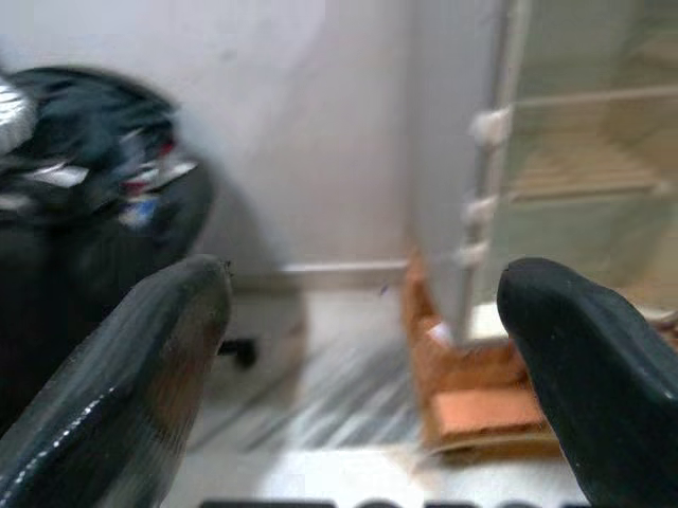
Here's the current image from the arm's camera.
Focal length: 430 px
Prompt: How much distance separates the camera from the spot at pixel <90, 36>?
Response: 89.1 cm

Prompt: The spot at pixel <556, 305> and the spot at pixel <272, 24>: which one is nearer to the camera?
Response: the spot at pixel <556, 305>

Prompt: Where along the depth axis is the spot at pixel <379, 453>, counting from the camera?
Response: 87.8 cm

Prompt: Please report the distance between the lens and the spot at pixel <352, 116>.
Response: 99.5 cm

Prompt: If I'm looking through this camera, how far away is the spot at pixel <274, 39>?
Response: 90.5 cm

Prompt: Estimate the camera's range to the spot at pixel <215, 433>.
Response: 92.0 cm

